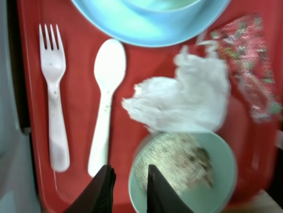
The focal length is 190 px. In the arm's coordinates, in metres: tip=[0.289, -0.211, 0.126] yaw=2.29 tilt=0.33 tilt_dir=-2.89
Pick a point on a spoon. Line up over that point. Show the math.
Spoon: at (104, 101)
Spot straight below the gripper: (113, 117)
Error right in the picture ≈ -0.010 m
Error up in the picture ≈ 0.019 m
Picture right, in the arm's axes = (cos(yaw), sin(yaw)) = (cos(2.29), sin(2.29)) = (-0.659, 0.752)
Picture up, in the arm's axes = (-sin(yaw), cos(yaw)) = (-0.752, -0.659)
Move = error right * picture right + error up * picture up = -0.010 * (-0.659, 0.752) + 0.019 * (-0.752, -0.659) = (-0.008, -0.020) m
Goal = tip + move = (0.289, -0.211) + (-0.008, -0.020) = (0.281, -0.231) m
Distance to move = sqrt((-0.008)^2 + (-0.020)^2) = 0.022 m
Already lined up (within 0.02 m)? 0.022 >= 0.02, so no
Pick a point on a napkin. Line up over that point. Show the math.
Napkin: at (184, 94)
Spot straight below the gripper: (113, 117)
Error right in the picture ≈ 0.070 m
Error up in the picture ≈ 0.030 m
Picture right, in the arm's axes = (cos(yaw), sin(yaw)) = (cos(2.29), sin(2.29)) = (-0.659, 0.752)
Picture up, in the arm's axes = (-sin(yaw), cos(yaw)) = (-0.752, -0.659)
Move = error right * picture right + error up * picture up = 0.070 * (-0.659, 0.752) + 0.030 * (-0.752, -0.659) = (-0.069, 0.033) m
Goal = tip + move = (0.289, -0.211) + (-0.069, 0.033) = (0.220, -0.178) m
Distance to move = sqrt((-0.069)^2 + 0.033^2) = 0.076 m
Already lined up (within 0.02 m)? 0.076 >= 0.02, so no
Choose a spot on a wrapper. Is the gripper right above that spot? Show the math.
Wrapper: at (248, 65)
Spot straight below the gripper: (113, 117)
Error right in the picture ≈ 0.165 m
Error up in the picture ≈ 0.063 m
Picture right, in the arm's axes = (cos(yaw), sin(yaw)) = (cos(2.29), sin(2.29)) = (-0.659, 0.752)
Picture up, in the arm's axes = (-sin(yaw), cos(yaw)) = (-0.752, -0.659)
Move = error right * picture right + error up * picture up = 0.165 * (-0.659, 0.752) + 0.063 * (-0.752, -0.659) = (-0.156, 0.083) m
Goal = tip + move = (0.289, -0.211) + (-0.156, 0.083) = (0.133, -0.128) m
Distance to move = sqrt((-0.156)^2 + 0.083^2) = 0.177 m
Lined up (within 0.02 m)? 0.177 >= 0.02, so no
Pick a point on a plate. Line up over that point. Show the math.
Plate: at (148, 24)
Spot straight below the gripper: (113, 117)
Error right in the picture ≈ 0.037 m
Error up in the picture ≈ 0.103 m
Picture right, in the arm's axes = (cos(yaw), sin(yaw)) = (cos(2.29), sin(2.29)) = (-0.659, 0.752)
Picture up, in the arm's axes = (-sin(yaw), cos(yaw)) = (-0.752, -0.659)
Move = error right * picture right + error up * picture up = 0.037 * (-0.659, 0.752) + 0.103 * (-0.752, -0.659) = (-0.102, -0.040) m
Goal = tip + move = (0.289, -0.211) + (-0.102, -0.040) = (0.187, -0.251) m
Distance to move = sqrt((-0.102)^2 + (-0.040)^2) = 0.110 m
Already lined up (within 0.02 m)? 0.110 >= 0.02, so no
